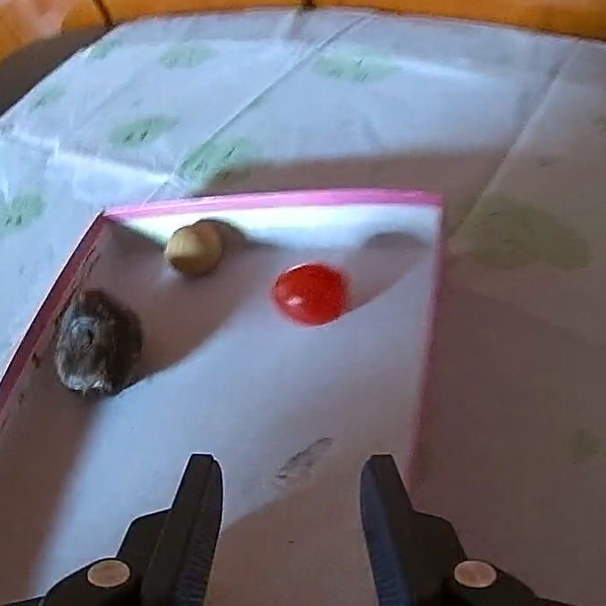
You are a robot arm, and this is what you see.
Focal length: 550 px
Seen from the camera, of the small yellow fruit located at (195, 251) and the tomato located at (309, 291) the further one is the small yellow fruit.
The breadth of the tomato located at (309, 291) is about 1.2 inches.
